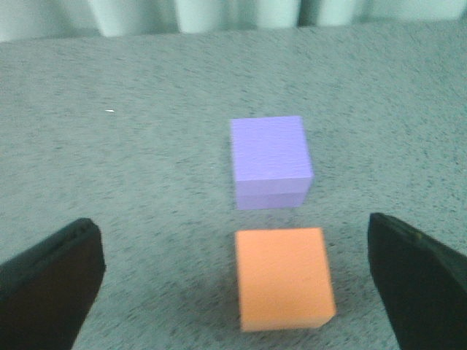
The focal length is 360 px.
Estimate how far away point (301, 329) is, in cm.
27.3
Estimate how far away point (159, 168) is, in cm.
34.7
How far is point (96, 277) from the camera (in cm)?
9.0
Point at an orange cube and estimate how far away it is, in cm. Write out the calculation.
Position in the image: (282, 266)
Edge pixels: (238, 281), (329, 275)
Apparent size = sqrt((329 - 238)^2 + (281 - 275)^2) = 91 px
True size ≈ 5.9 cm
Depth = focal length * true size / apparent size = 360 * 5.9 / 91 = 23.3 cm
